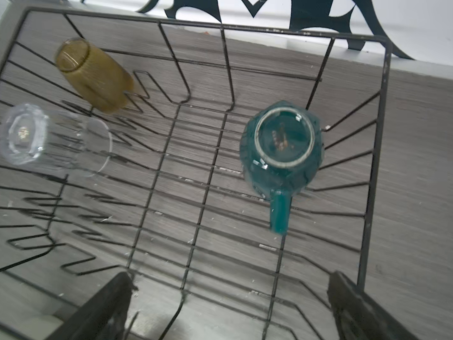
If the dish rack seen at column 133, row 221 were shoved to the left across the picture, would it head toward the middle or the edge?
the edge
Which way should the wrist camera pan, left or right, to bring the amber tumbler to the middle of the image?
left
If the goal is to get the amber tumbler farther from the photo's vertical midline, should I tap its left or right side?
right
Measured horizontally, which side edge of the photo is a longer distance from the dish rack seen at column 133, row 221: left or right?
right
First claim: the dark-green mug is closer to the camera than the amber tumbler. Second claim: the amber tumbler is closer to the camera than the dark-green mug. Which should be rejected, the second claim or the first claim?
the second claim
